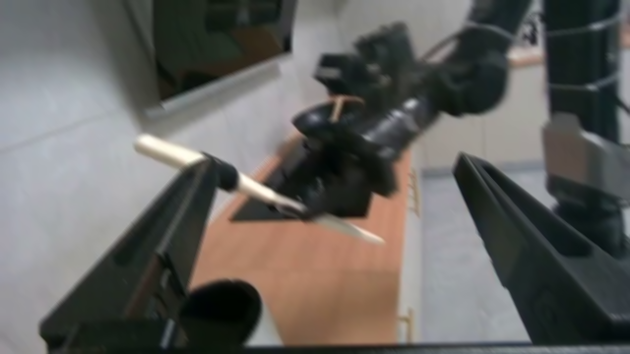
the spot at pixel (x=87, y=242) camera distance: 0.631 meters.
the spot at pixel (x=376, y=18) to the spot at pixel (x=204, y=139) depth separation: 1.174 meters.
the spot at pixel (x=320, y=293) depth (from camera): 0.600 meters.
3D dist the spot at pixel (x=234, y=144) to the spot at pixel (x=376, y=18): 1.572 meters.
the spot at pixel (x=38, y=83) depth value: 0.578 meters.
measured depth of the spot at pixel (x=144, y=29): 0.738 meters.
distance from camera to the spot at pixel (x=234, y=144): 1.141 meters.
